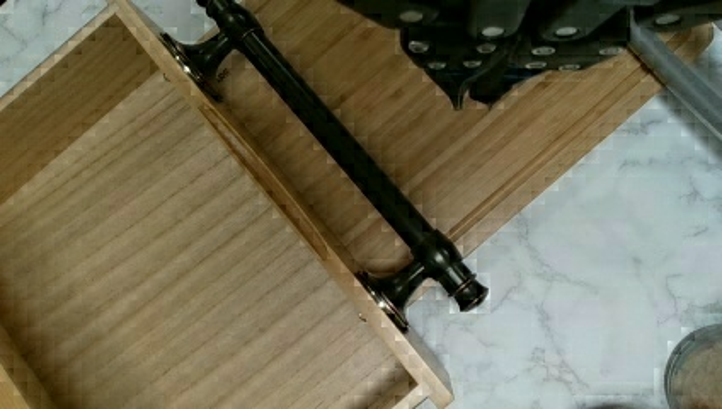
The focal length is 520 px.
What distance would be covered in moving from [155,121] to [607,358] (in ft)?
1.391

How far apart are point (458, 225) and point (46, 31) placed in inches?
16.63

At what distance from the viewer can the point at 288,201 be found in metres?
0.362

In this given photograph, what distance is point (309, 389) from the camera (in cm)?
42.5

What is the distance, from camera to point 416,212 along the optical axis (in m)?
0.374

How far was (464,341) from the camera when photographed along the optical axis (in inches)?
16.82

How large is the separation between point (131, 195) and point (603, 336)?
1.338ft

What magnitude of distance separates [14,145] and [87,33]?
0.119 m

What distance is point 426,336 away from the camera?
431 mm

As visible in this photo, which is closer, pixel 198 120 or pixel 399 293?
pixel 399 293

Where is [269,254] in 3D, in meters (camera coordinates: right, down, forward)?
(-0.083, 0.047, 0.440)

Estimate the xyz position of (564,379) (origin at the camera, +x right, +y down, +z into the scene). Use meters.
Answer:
(0.154, 0.142, 0.415)

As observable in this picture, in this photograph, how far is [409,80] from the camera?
44.3 centimetres

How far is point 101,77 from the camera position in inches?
17.01

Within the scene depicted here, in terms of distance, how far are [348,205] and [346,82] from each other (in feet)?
0.346

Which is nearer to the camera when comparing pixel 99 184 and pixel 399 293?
pixel 399 293

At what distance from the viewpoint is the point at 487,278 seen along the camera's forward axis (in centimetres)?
43.1

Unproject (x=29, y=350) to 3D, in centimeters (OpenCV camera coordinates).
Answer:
(-28.9, 12.9, 44.8)

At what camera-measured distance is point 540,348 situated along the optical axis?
0.420 metres

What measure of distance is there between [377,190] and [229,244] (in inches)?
5.89
